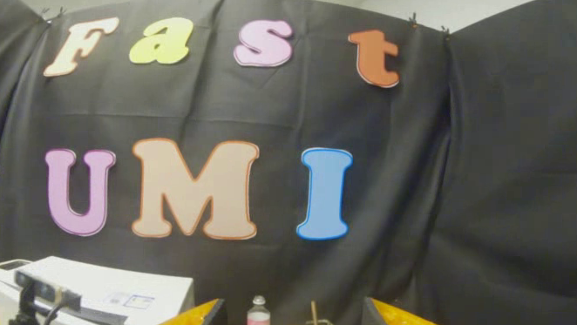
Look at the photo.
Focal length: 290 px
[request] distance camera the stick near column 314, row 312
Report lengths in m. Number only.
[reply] 0.689
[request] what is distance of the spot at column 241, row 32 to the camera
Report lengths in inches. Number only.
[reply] 36.3
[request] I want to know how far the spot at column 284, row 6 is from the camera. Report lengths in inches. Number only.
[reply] 39.1
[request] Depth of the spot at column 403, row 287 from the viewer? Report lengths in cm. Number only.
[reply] 86.5
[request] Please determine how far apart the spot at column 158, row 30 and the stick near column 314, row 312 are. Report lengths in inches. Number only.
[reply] 48.3
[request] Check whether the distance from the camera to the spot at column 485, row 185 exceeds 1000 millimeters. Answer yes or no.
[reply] no
